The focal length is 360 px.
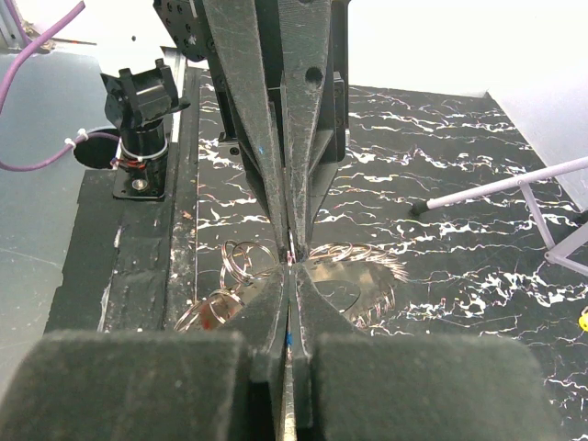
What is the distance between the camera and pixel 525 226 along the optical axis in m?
0.618

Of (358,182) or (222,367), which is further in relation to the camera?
(358,182)

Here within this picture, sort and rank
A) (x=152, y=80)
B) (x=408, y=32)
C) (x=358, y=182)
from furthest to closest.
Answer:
(x=408, y=32) > (x=358, y=182) > (x=152, y=80)

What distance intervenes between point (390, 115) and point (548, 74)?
34.8cm

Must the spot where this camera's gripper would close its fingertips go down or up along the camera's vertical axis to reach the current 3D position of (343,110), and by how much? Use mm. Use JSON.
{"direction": "up", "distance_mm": 82}

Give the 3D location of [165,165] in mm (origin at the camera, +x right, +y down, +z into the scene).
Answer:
(-194, -88, 543)

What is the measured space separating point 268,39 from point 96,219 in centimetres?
40.5

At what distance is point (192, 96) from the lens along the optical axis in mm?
670

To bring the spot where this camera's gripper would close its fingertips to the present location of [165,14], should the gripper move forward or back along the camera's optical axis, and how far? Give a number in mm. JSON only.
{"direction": "forward", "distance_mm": 132}

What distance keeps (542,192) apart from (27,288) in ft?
2.761

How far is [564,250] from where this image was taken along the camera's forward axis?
513mm

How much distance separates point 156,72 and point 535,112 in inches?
30.59

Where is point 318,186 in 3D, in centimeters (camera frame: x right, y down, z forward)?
(1.2, -1.9, 18.7)

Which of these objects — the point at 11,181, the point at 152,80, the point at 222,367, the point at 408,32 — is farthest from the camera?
the point at 408,32

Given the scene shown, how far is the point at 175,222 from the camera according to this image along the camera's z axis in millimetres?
507

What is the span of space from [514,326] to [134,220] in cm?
53.6

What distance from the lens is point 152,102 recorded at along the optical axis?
45.4cm

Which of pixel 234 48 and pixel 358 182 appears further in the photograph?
pixel 358 182

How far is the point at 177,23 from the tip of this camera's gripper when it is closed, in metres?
0.235

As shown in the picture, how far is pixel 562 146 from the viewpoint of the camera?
2.360 ft

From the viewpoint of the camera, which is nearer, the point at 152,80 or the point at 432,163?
the point at 152,80

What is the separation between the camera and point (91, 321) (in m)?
0.392

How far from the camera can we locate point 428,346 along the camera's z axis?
0.107 ft

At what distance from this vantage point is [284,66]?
0.510 feet

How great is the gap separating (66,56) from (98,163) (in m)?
0.300

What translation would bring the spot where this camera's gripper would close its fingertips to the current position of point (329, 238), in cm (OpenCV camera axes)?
(5.2, 0.1, 37.3)

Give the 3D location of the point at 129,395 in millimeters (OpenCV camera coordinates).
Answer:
(-14, 14, 30)
